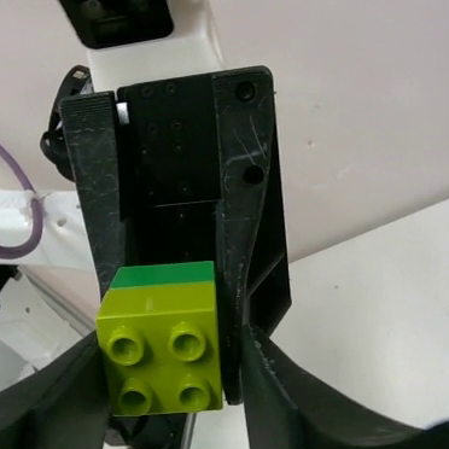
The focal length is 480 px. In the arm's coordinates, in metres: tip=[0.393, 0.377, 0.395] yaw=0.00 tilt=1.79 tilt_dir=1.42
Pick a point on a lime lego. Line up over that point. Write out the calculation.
Lime lego: at (162, 349)
Where the gripper would land: below the picture
Gap right in the picture ≈ 0.002 m
Gap up in the picture ≈ -0.016 m, after correcting for the viewing angle (in raw pixels, the point is above the landing spot)
Picture right, in the arm's axes = (cos(yaw), sin(yaw)) = (cos(0.00), sin(0.00)) = (1.000, 0.000)
Picture up, in the arm's axes = (-sin(yaw), cos(yaw)) = (0.000, 1.000)
Move = gap right × picture right + gap up × picture up = 0.002 × (1.000, 0.000) + (-0.016) × (0.000, 1.000) = (0.002, -0.016) m
Goal = tip + move = (0.393, 0.377) + (0.002, -0.016) = (0.395, 0.361) m
Length of the move = √(0.002² + (-0.016)²) = 0.016 m
Lined up before moving (within 0.02 m)? 0.016 < 0.02, so yes
